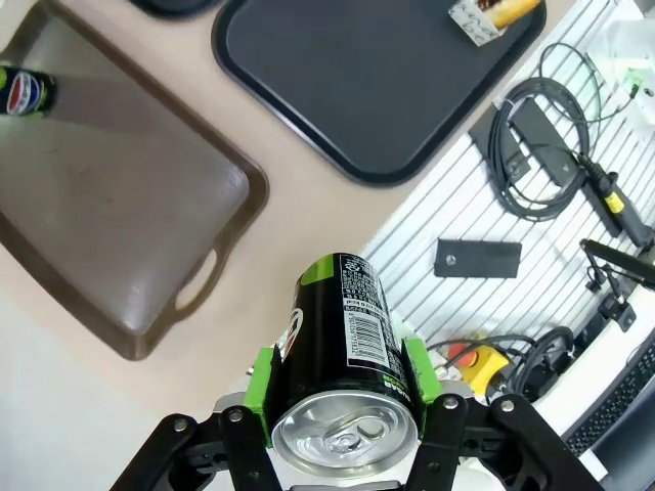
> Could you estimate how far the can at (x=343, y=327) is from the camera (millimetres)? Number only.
132
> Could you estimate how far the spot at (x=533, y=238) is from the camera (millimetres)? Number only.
584
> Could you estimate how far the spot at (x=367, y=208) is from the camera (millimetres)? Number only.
390
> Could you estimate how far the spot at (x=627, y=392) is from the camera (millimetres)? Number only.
644
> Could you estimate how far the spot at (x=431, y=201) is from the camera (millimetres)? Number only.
544
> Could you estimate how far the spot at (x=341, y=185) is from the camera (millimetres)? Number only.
380
